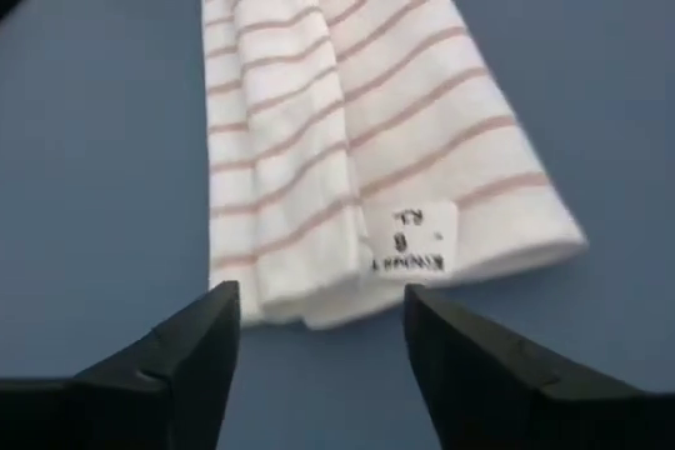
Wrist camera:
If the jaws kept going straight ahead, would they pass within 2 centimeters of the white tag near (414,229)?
no
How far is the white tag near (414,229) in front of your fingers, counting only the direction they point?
Around 0.071 meters forward.
